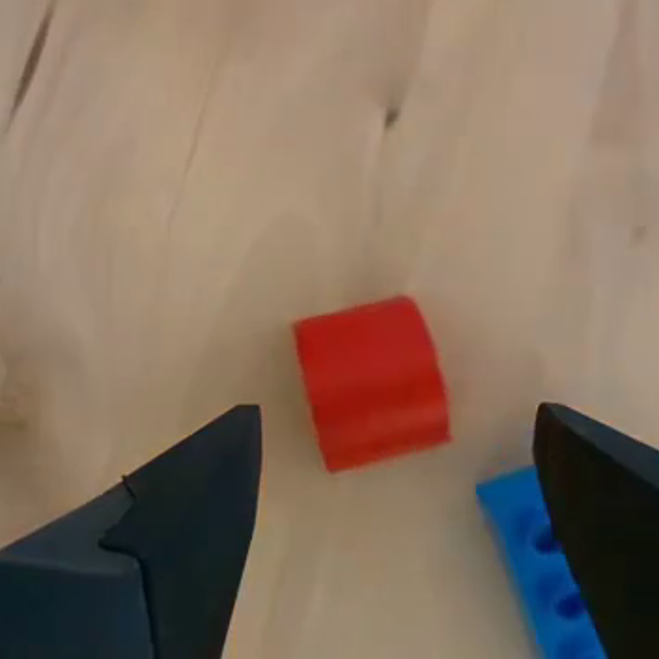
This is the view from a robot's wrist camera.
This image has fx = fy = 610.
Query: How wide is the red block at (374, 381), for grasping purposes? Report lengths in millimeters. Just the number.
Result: 32
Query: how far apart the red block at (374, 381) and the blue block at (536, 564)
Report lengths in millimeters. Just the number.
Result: 64
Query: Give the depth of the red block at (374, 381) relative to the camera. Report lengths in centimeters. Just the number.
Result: 14.2
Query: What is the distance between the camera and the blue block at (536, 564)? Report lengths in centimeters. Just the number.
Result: 15.1
